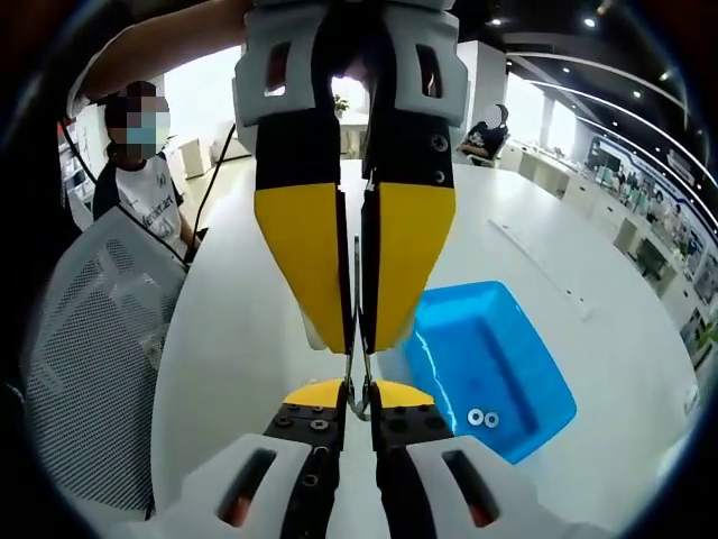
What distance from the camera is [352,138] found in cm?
276.4

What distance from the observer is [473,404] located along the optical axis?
175 mm

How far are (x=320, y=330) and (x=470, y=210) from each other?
51.5 centimetres

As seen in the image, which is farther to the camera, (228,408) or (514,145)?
(514,145)

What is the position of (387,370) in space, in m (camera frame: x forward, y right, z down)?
(0.208, 0.024, 0.089)

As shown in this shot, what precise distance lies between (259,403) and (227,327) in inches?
3.95

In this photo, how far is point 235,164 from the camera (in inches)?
137.40

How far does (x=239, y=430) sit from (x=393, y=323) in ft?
0.607

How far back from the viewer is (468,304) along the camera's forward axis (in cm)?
23.3

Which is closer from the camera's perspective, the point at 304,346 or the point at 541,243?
the point at 304,346

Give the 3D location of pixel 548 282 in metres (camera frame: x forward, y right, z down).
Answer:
(0.307, 0.312, 0.013)

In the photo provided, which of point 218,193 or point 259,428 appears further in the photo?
point 218,193

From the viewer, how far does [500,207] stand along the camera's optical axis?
0.517m

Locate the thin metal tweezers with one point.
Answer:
[356,326]

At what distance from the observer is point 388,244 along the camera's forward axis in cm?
5.9

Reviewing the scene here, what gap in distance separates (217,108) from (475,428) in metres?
4.852

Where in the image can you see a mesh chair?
(90, 337)

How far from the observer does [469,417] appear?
16.6 centimetres

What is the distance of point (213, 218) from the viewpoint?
425 mm
